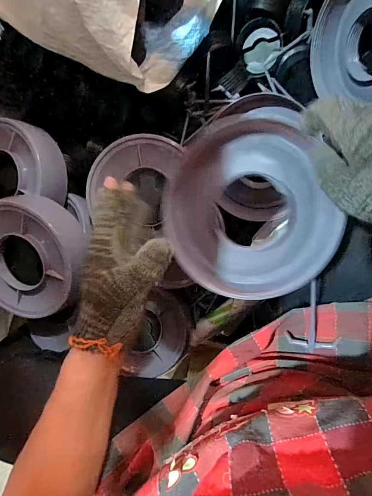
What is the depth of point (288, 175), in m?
0.280
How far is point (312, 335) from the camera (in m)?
0.372
